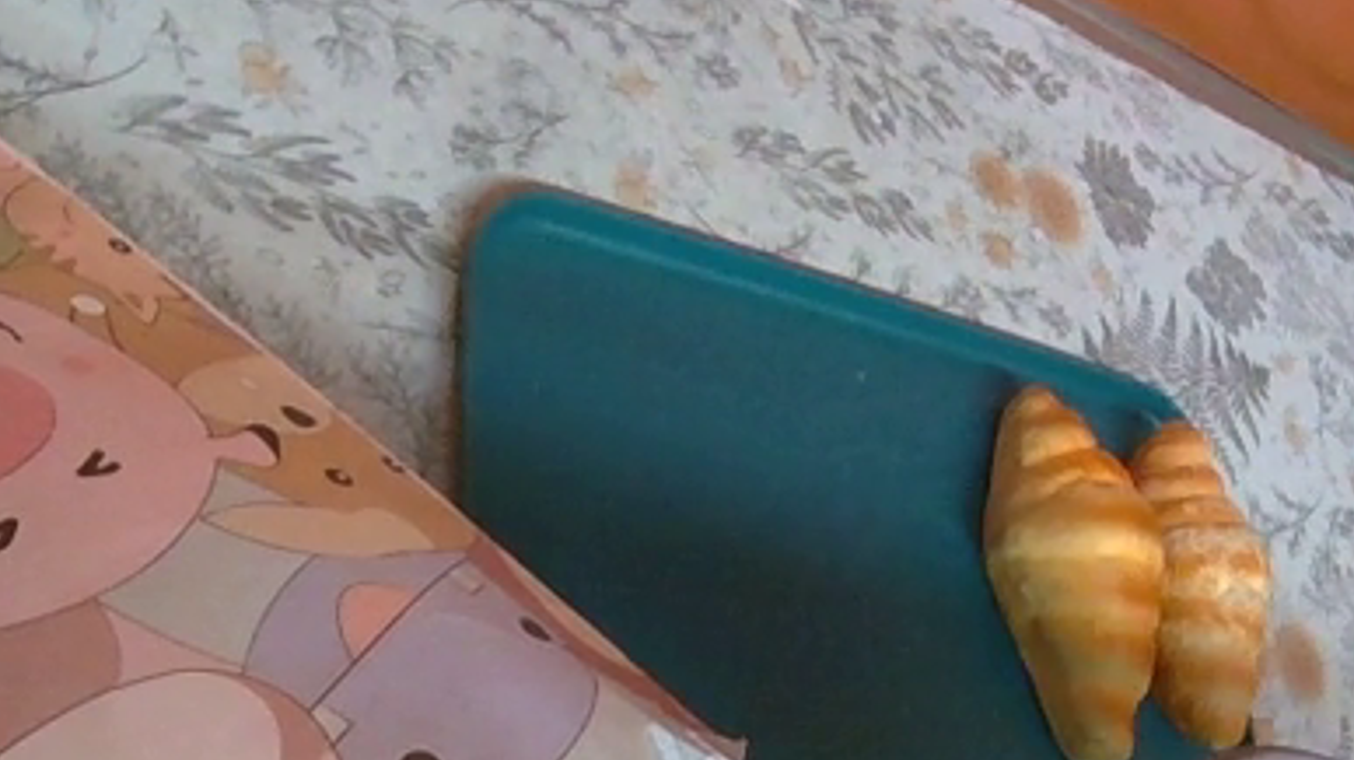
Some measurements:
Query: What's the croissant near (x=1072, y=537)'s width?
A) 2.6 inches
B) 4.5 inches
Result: A
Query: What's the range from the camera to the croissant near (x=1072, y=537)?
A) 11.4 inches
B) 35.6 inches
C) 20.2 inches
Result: C
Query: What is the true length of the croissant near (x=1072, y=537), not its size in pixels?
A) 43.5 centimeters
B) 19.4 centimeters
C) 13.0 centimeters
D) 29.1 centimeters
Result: C
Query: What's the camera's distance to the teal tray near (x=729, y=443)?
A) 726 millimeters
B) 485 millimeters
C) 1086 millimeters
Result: B
